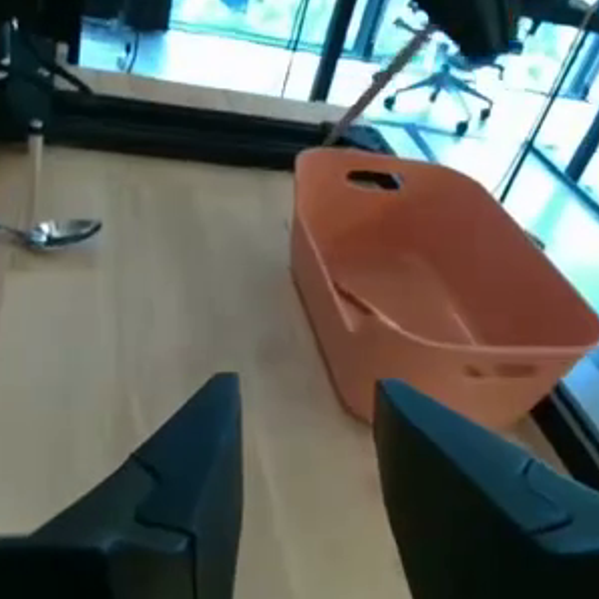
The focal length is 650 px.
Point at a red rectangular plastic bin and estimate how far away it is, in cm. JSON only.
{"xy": [437, 300], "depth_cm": 47.9}
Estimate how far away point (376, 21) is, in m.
3.353
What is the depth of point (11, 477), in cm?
29.2
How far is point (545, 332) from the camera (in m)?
0.391
